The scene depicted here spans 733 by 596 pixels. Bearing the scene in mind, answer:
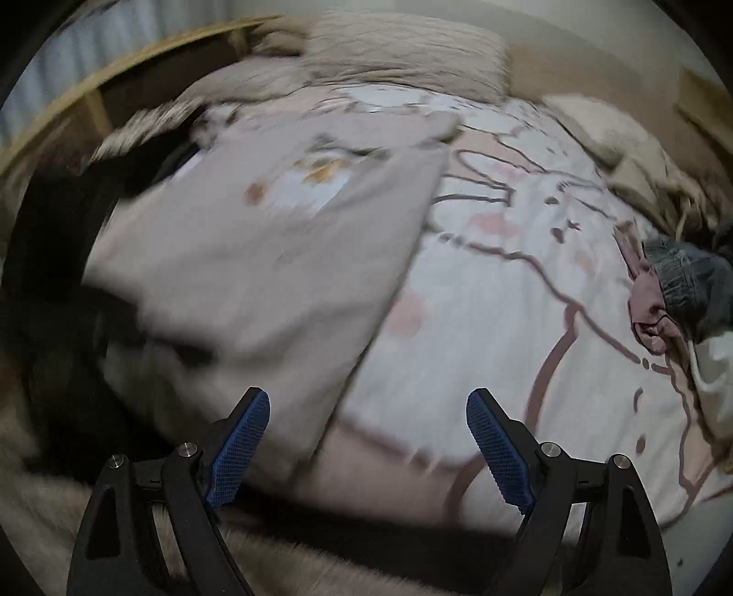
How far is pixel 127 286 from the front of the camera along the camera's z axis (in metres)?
0.24

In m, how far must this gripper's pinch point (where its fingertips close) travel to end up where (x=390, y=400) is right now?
0.05

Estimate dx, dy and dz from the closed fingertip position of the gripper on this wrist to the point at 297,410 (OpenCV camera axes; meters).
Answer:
(-0.049, 0.027, 0.047)

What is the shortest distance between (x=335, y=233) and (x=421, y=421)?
0.645 feet

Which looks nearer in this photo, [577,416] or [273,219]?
[577,416]

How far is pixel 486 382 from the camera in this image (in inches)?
7.11

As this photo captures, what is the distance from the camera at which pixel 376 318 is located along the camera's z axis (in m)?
0.22

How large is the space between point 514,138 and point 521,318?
0.48 m

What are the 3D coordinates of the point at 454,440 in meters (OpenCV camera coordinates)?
(0.054, 0.079, 0.159)

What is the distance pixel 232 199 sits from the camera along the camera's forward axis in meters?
0.33

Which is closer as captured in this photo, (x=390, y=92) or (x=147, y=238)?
(x=147, y=238)

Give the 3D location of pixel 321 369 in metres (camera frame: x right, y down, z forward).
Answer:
(-0.033, 0.039, 0.192)

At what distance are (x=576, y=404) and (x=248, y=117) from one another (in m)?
0.80

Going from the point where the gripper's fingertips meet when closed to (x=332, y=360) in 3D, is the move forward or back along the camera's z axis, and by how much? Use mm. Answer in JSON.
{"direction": "forward", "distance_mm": 67}

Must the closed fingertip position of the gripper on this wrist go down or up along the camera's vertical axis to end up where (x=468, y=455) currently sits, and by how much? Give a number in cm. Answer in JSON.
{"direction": "down", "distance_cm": 5.2}

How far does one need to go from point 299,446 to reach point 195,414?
0.09 metres

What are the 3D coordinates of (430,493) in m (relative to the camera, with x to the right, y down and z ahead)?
(0.037, 0.108, 0.143)

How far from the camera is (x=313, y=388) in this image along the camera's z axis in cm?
18.4

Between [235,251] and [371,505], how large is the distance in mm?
263

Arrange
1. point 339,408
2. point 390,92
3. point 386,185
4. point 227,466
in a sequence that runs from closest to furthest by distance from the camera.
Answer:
point 227,466 → point 339,408 → point 386,185 → point 390,92

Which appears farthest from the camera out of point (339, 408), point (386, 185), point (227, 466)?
point (386, 185)

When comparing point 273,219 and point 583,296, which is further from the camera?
point 273,219

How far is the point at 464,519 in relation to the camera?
0.13 m

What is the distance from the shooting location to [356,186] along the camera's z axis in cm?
32.6

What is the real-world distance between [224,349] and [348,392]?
0.11 metres

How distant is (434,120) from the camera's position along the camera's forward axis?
0.47 metres

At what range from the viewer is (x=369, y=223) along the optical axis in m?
0.28
